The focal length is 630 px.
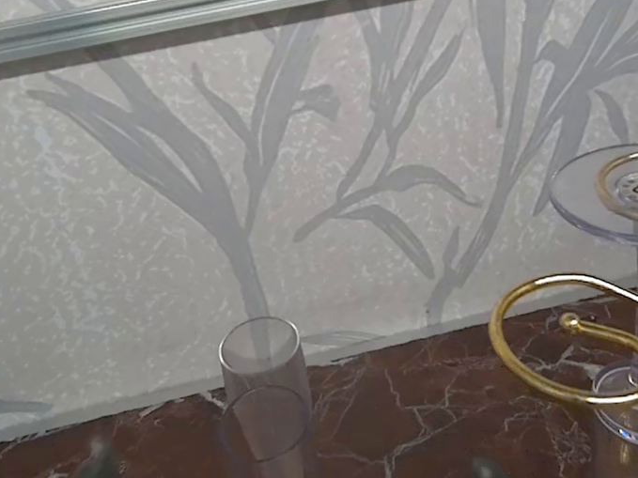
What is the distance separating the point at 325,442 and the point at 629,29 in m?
0.509

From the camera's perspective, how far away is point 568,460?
58.7cm

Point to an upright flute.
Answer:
[274,455]

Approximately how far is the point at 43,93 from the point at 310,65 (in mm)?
261

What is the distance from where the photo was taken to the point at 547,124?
2.303 ft

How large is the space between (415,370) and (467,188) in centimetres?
19.4

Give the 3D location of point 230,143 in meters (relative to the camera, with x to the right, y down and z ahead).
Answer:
(-0.092, -0.095, 0.641)

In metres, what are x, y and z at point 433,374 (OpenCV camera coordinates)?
(0.117, 0.125, 0.690)

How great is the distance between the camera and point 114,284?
686 mm

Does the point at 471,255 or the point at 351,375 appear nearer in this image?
the point at 351,375

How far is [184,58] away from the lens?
1.947 feet

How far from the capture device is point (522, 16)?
2.098 ft

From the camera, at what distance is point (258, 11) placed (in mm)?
569

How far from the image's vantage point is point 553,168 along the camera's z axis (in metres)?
0.729

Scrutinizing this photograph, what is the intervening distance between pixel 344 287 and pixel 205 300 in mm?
159

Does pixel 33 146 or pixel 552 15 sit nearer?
pixel 33 146

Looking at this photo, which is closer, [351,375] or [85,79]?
[85,79]

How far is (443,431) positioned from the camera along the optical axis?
0.628 meters
